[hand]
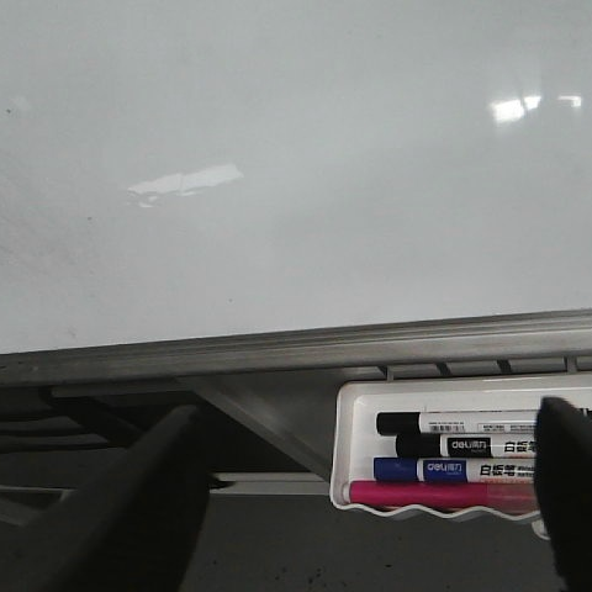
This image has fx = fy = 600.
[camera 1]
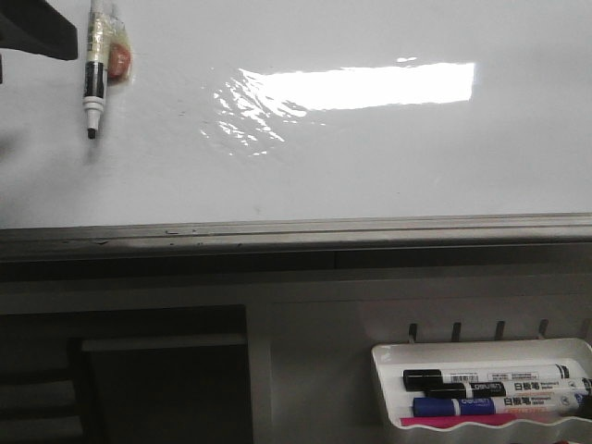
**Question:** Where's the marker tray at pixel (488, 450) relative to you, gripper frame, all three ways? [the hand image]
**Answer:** 3.2 inches to the right, 6.8 inches down, 9.3 inches forward

